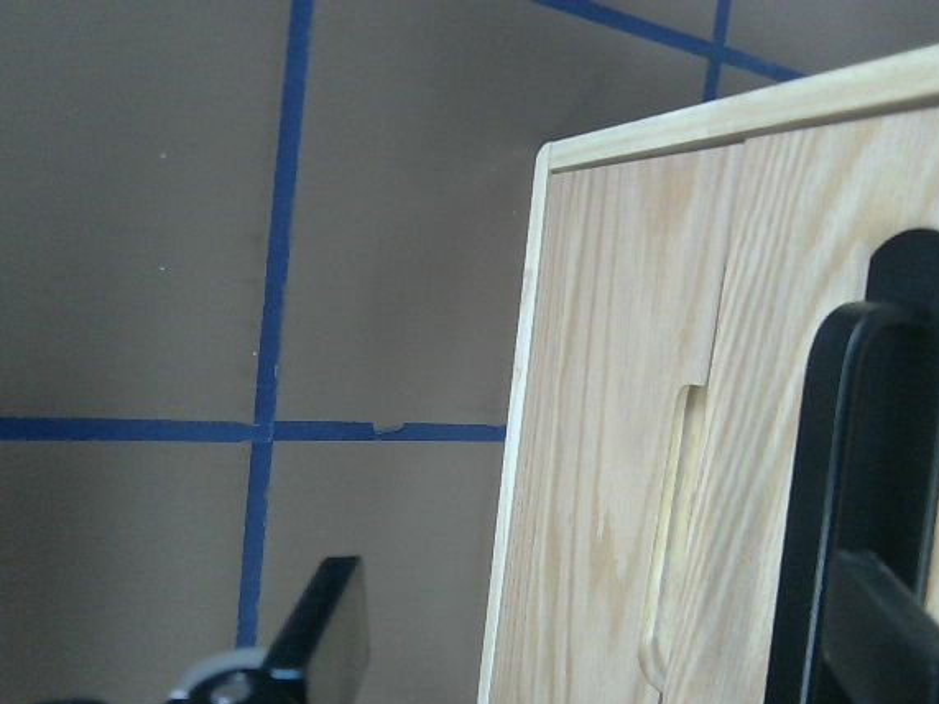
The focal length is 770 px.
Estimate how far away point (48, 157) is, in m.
0.313
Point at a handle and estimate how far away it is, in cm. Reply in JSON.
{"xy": [882, 361], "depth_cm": 20.4}
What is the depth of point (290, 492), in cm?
38.3
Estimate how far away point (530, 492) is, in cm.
40.3
